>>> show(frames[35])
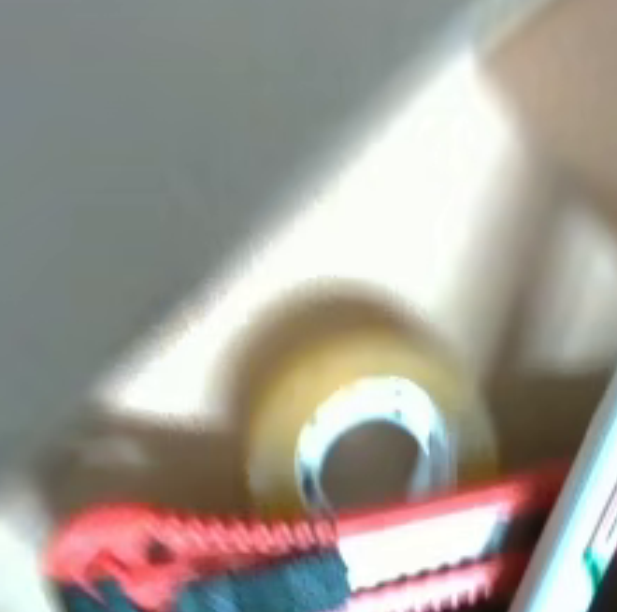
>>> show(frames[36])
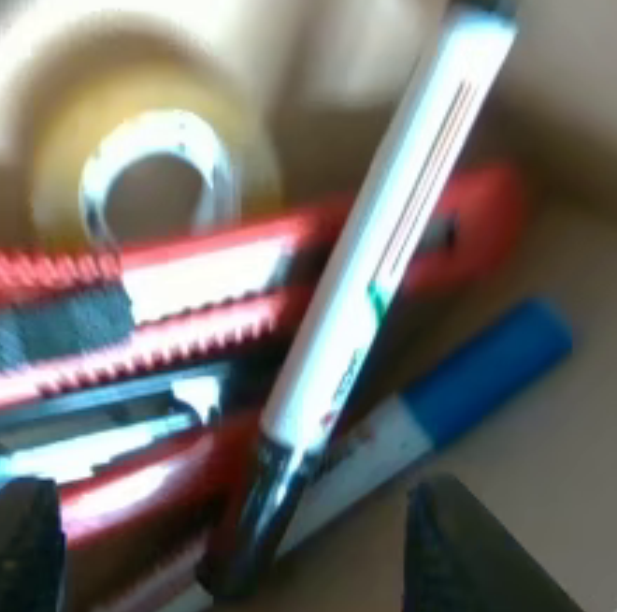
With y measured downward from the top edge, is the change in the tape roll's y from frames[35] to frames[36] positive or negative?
negative
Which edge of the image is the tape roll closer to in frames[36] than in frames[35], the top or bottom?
top
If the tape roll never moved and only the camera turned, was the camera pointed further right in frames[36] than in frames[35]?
yes
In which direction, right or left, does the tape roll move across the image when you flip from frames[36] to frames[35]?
right
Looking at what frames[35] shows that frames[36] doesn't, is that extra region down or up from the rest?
up
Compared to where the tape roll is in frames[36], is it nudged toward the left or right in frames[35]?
right
